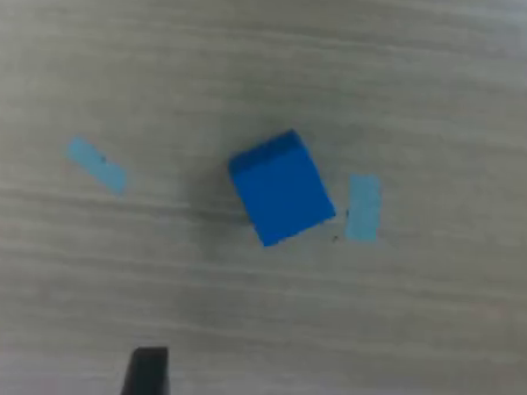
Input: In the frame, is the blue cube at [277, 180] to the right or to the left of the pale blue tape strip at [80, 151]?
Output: right
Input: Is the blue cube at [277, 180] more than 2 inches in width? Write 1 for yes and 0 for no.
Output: 0
